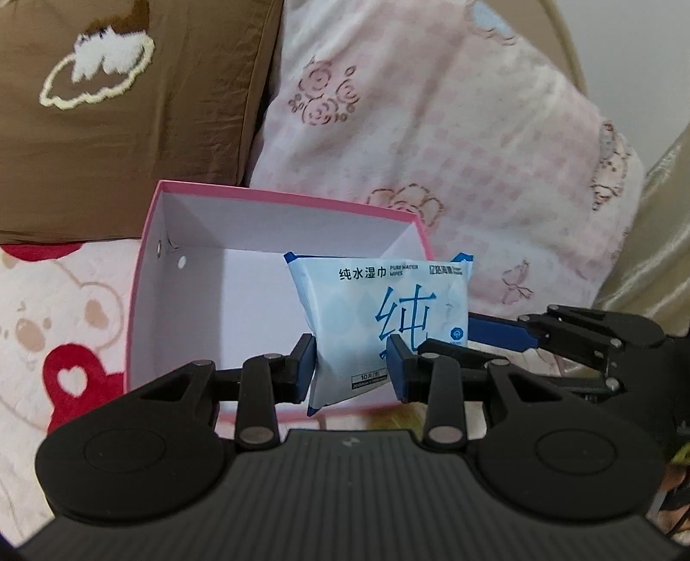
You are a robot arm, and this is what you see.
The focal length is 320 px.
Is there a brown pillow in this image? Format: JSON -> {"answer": true}
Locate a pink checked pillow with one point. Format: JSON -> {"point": [431, 142]}
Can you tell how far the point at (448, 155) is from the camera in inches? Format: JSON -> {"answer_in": 13.2}
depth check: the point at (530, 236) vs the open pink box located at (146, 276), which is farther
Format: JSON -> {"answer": "point at (530, 236)"}
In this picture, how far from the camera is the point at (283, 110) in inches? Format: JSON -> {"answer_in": 12.1}
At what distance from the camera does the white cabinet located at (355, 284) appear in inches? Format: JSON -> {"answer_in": null}
